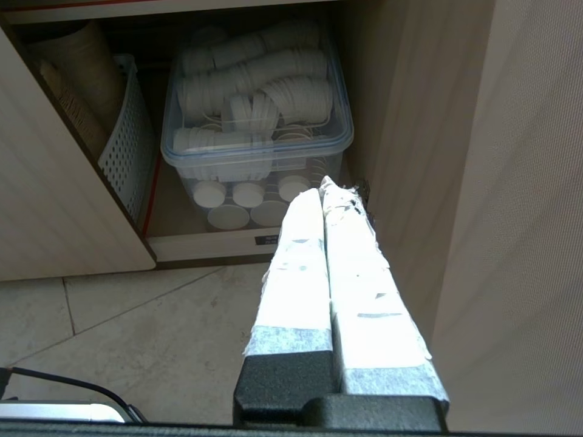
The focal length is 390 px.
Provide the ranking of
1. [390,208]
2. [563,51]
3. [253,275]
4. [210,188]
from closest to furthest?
[563,51] < [390,208] < [210,188] < [253,275]

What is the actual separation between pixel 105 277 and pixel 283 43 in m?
0.61

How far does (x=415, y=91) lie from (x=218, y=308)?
0.56 m

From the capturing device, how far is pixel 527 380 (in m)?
0.30

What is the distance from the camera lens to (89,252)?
2.329 feet

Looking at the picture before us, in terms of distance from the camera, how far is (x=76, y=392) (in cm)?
69.4

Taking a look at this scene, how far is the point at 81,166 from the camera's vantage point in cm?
52.8

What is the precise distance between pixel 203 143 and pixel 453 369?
467 millimetres

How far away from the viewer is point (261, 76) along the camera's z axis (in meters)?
0.72

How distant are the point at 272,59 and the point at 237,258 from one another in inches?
16.14

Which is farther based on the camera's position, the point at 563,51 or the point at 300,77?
the point at 300,77

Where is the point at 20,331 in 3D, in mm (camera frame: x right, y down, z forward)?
(-536, 223, 762)

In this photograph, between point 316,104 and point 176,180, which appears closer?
point 316,104

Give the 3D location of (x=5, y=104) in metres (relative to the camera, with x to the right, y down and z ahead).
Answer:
(-0.324, -0.130, 0.437)

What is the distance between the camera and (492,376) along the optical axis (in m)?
0.35

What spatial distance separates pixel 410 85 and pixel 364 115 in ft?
0.68

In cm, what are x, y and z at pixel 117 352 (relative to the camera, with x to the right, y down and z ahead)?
(-32.9, 25.4, 73.2)

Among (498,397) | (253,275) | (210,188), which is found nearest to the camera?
(498,397)

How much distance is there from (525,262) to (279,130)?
48.6 cm

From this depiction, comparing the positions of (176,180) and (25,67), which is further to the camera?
(176,180)

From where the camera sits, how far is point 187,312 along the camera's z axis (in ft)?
2.55

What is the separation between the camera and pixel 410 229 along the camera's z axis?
0.49 meters

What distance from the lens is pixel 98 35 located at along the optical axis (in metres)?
0.68
